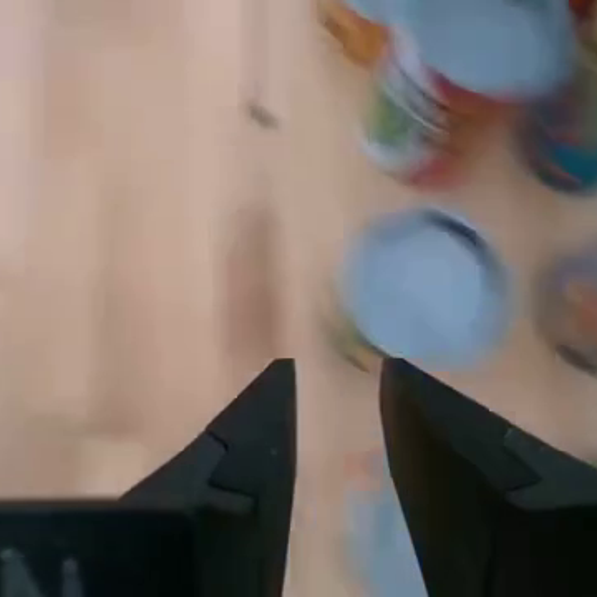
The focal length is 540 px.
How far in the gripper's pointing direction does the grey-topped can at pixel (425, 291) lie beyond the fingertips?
10.3 centimetres
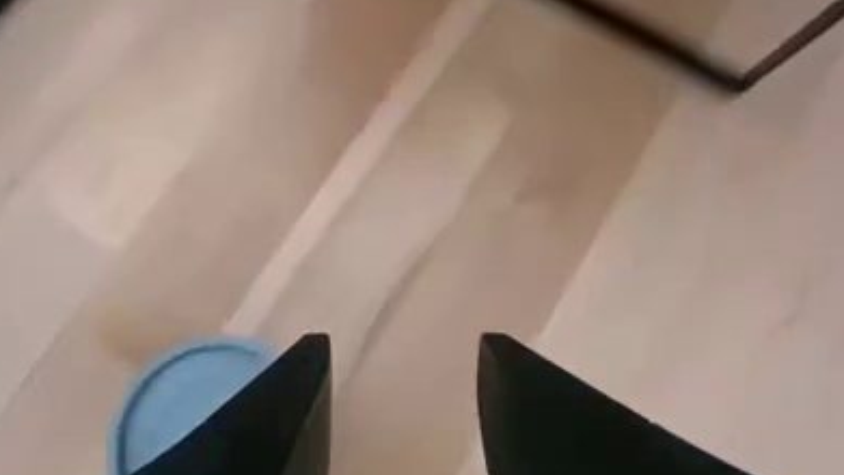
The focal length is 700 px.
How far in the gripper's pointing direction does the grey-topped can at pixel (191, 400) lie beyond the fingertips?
8.9 centimetres
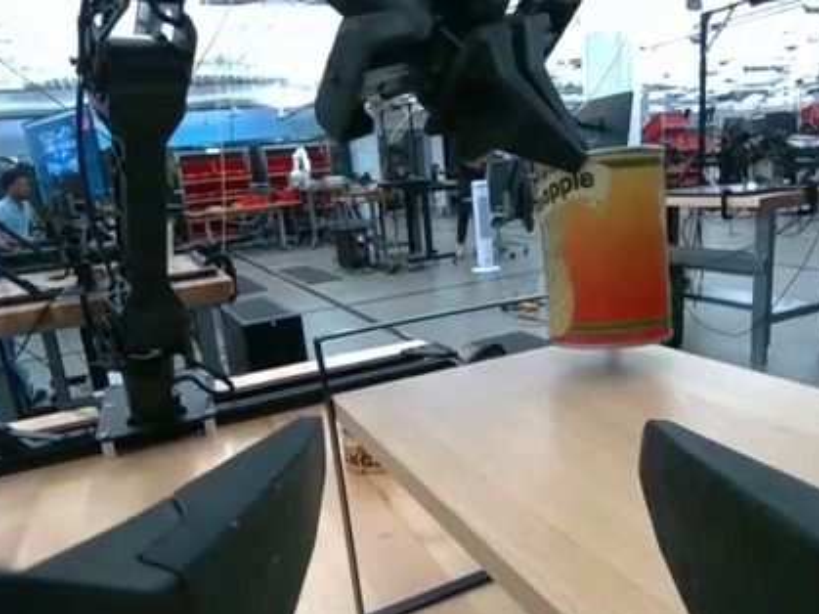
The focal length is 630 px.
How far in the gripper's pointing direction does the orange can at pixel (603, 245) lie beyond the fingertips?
22.8 centimetres
